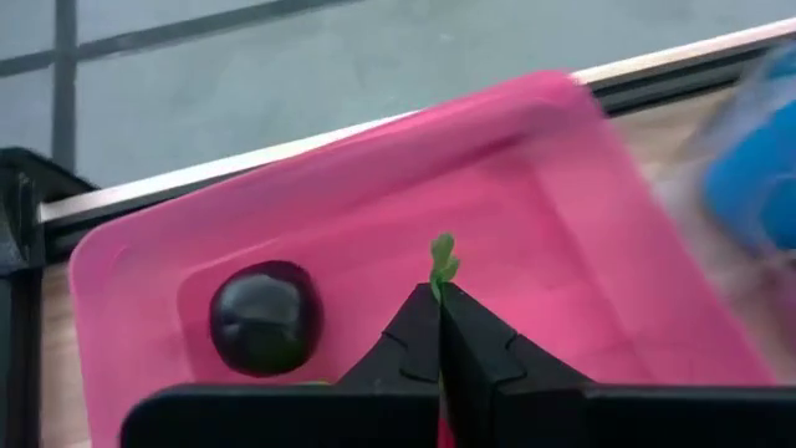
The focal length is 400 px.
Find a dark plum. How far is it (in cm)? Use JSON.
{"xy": [266, 317], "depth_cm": 17.7}
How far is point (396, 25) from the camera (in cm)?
136.4
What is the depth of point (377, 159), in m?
0.217
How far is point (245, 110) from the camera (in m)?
1.263
